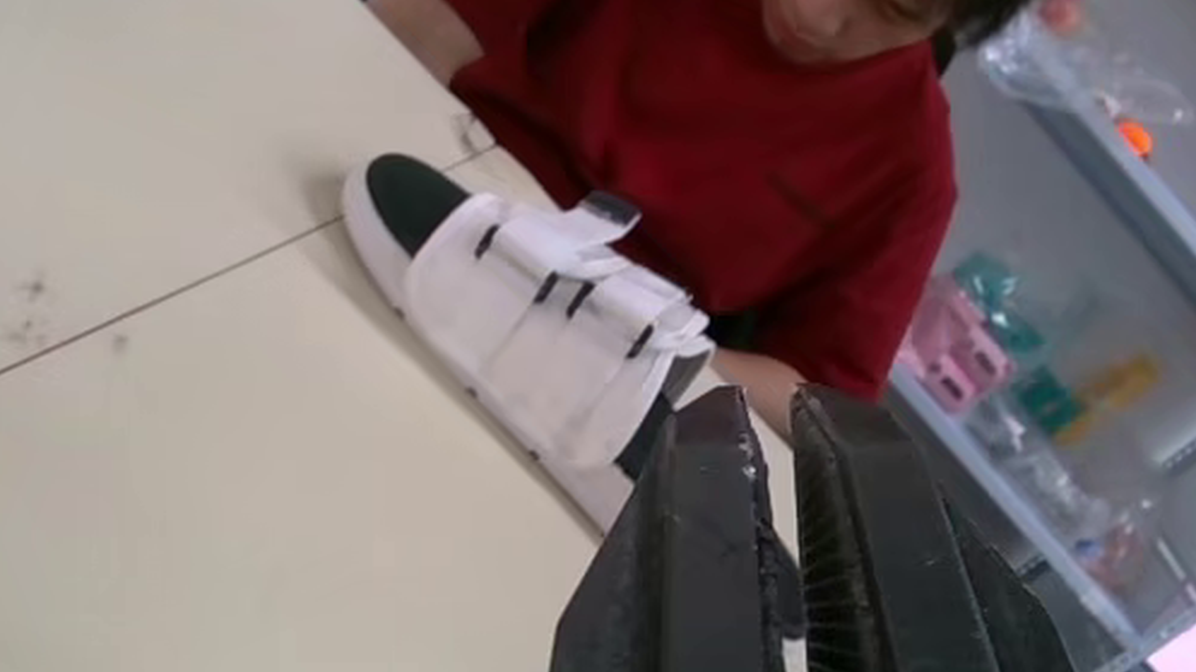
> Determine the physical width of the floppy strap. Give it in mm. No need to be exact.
Just about 103 mm.
